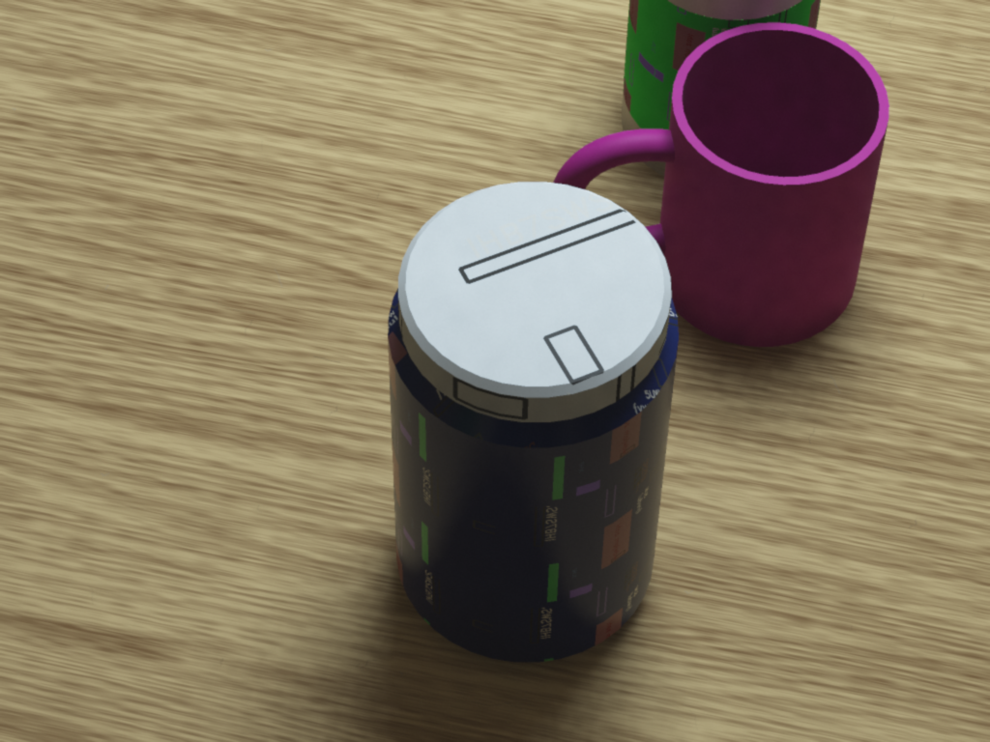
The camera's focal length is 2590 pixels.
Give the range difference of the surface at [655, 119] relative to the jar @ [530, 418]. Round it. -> 19 centimeters
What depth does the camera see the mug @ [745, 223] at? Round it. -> 78 centimeters
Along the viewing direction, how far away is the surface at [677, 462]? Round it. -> 80 centimeters
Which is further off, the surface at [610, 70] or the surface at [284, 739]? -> the surface at [610, 70]
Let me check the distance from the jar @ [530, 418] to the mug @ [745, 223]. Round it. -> 15 centimeters
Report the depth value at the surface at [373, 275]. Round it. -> 85 centimeters
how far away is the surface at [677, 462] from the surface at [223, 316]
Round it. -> 15 centimeters
